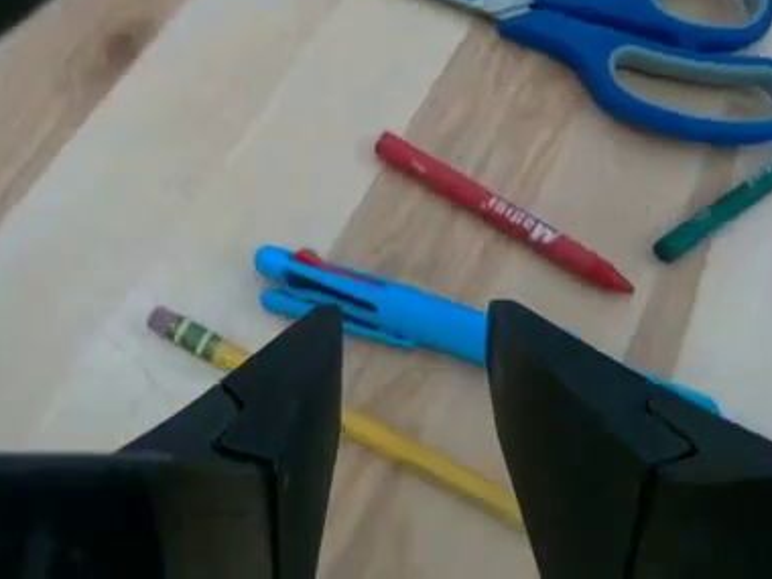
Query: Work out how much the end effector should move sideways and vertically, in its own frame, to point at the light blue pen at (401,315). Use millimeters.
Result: right 2 millimeters, down 31 millimeters
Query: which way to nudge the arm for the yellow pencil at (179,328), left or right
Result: left
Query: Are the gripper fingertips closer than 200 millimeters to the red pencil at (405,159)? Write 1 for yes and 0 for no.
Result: 1
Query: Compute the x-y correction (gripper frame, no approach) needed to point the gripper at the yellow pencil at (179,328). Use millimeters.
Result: left 60 millimeters, down 36 millimeters
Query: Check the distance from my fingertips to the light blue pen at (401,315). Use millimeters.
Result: approx. 72 millimeters
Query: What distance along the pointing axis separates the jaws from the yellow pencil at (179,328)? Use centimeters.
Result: approx. 6.6 centimeters
